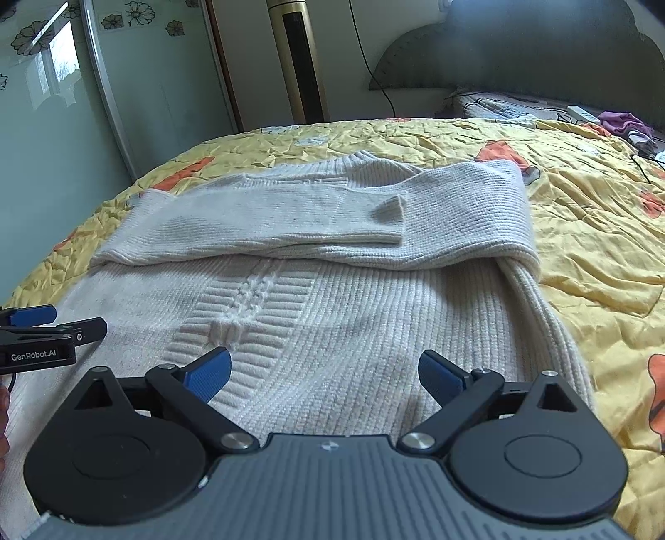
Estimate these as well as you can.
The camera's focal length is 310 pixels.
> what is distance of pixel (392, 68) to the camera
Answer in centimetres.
114.4 cm
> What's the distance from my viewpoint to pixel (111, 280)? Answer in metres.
0.277 m
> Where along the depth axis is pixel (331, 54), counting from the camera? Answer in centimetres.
113.5 cm
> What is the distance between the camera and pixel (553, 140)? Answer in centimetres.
46.2 cm
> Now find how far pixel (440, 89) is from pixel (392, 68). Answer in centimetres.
23.7 cm
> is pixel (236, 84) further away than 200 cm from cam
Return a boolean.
false
